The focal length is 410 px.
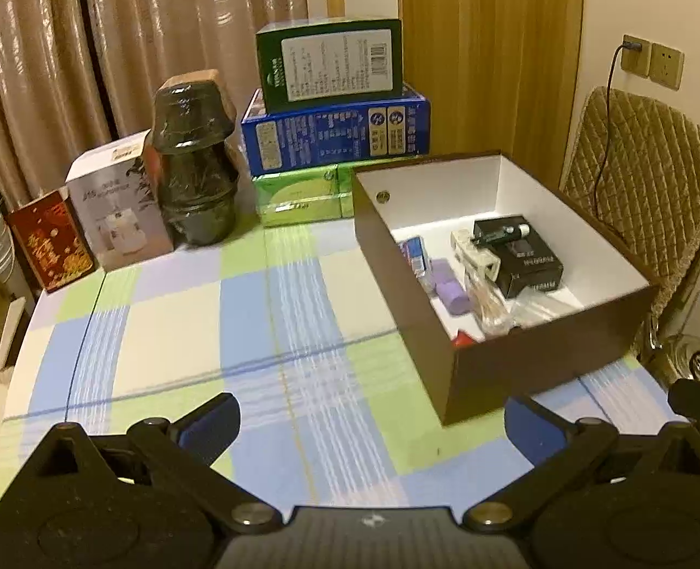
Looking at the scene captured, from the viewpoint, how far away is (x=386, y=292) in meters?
0.475

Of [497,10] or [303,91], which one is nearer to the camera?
[303,91]

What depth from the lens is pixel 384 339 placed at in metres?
0.451

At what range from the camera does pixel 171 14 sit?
3.479ft

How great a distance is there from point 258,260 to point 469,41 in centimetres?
60.6

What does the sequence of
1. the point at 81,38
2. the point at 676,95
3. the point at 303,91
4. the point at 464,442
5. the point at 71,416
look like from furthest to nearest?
the point at 81,38 > the point at 676,95 > the point at 303,91 > the point at 71,416 > the point at 464,442

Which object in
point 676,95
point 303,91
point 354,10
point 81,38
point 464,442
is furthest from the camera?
point 81,38

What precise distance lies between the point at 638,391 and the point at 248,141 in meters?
0.592

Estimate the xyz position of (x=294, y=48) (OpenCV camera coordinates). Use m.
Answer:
(-0.078, -0.312, 0.473)

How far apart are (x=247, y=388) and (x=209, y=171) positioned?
319 mm

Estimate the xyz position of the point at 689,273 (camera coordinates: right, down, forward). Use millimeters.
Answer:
(712, -33, 636)

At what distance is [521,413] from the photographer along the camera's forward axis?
0.371 ft

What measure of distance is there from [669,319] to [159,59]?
1669 mm

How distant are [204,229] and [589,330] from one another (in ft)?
1.732

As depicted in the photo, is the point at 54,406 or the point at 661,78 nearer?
the point at 54,406

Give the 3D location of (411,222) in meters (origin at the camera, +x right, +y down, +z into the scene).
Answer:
(0.091, -0.094, 0.605)

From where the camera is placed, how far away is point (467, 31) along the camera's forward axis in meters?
0.685

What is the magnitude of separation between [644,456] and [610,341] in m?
0.348

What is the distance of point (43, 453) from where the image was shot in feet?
0.218

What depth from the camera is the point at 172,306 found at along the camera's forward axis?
51.8 centimetres

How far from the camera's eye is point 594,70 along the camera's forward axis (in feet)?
2.476

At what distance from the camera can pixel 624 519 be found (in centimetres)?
4.7

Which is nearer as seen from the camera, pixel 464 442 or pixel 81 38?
pixel 464 442
